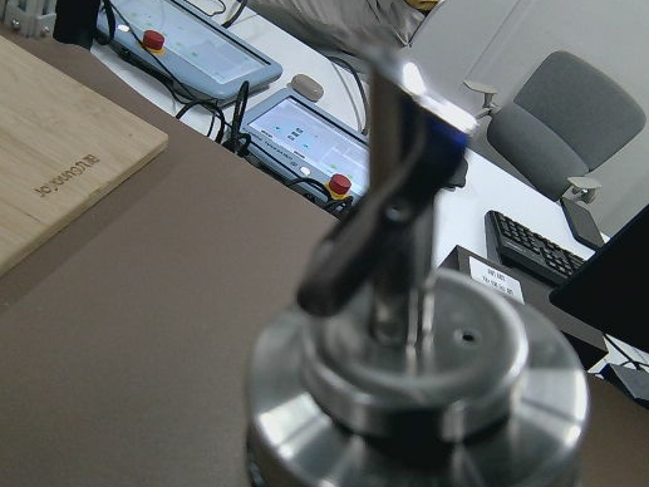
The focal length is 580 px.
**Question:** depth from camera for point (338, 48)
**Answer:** around 140.6 centimeters

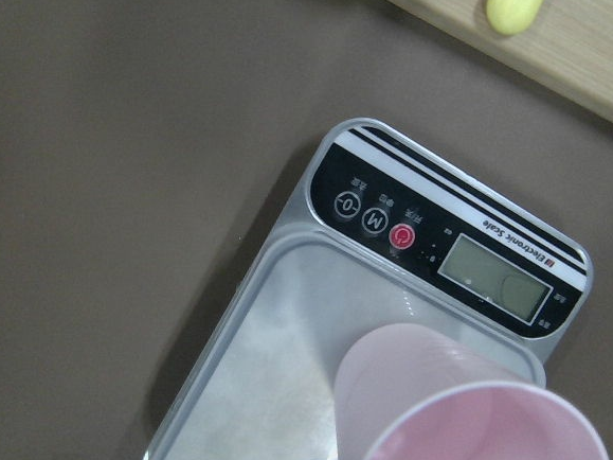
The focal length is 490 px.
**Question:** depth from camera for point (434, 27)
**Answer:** around 22.9 centimeters

